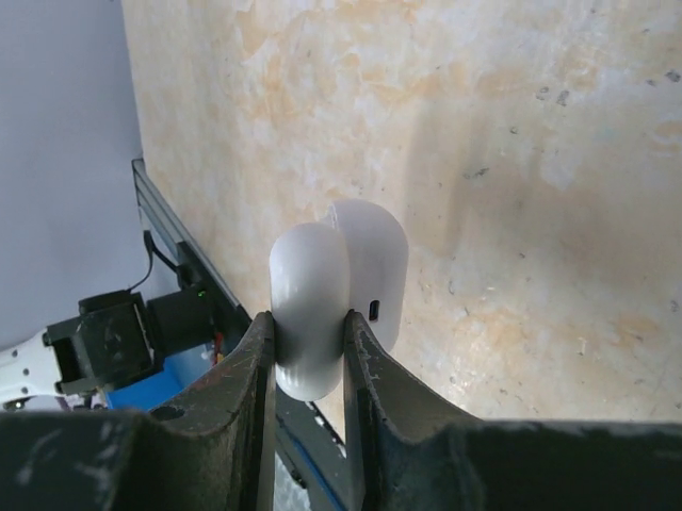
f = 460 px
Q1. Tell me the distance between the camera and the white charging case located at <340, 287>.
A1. 0.130 m

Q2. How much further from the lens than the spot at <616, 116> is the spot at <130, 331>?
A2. 0.285 m

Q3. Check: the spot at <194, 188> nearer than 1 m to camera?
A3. yes

